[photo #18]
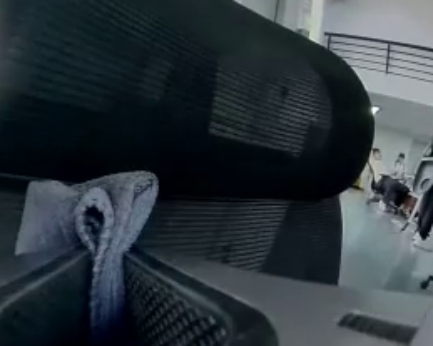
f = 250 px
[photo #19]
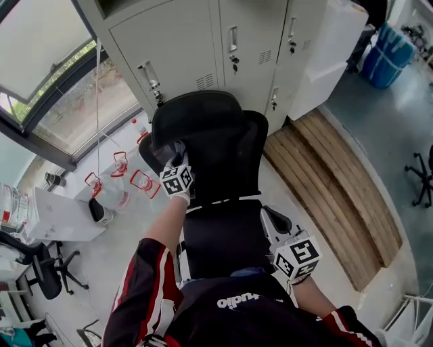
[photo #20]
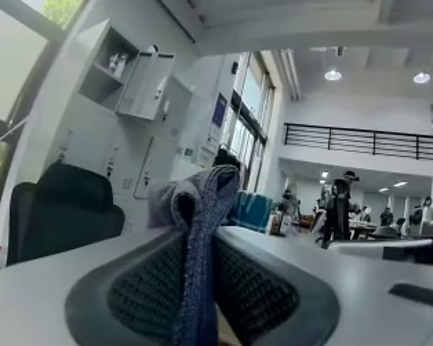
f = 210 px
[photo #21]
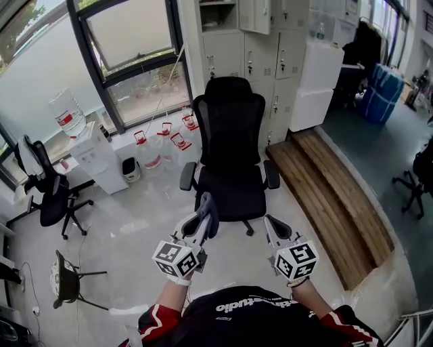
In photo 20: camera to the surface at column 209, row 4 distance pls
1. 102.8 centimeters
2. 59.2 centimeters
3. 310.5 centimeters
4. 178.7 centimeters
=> 4. 178.7 centimeters
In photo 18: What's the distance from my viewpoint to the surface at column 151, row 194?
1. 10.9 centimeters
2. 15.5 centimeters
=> 1. 10.9 centimeters
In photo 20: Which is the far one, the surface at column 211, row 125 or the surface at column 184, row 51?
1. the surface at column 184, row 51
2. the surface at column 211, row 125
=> 2. the surface at column 211, row 125
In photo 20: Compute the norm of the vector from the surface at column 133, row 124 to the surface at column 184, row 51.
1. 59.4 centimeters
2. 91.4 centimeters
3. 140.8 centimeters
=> 3. 140.8 centimeters
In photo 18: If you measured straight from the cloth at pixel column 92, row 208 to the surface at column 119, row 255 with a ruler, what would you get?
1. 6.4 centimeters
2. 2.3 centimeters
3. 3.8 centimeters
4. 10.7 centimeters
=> 2. 2.3 centimeters
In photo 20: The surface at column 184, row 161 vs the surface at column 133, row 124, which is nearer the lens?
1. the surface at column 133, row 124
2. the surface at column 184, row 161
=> 1. the surface at column 133, row 124
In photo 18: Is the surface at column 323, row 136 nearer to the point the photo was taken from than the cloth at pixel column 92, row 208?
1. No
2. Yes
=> 1. No
